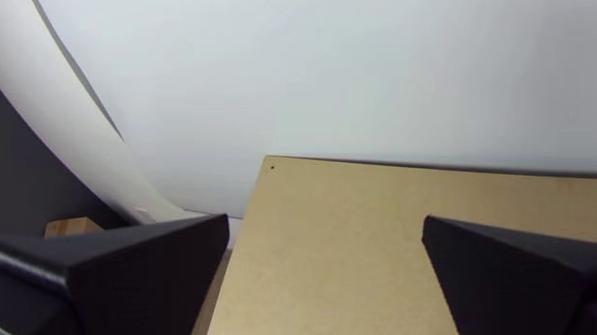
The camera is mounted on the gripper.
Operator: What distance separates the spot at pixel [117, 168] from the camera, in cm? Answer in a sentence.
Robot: From where the picture was taken, the spot at pixel [117, 168] is about 93.2 cm away.
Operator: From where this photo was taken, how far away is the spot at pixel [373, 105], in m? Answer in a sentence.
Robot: From the lens, the spot at pixel [373, 105] is about 0.495 m away.
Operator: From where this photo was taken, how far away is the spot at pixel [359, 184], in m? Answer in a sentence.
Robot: The spot at pixel [359, 184] lies at roughly 0.574 m from the camera.
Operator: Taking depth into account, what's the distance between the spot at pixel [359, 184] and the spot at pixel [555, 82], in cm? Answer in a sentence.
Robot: As the crow flies, the spot at pixel [359, 184] to the spot at pixel [555, 82] is 37.2 cm.
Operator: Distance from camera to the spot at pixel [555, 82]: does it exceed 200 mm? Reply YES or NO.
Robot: YES
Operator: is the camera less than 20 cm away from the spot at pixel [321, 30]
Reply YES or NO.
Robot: NO
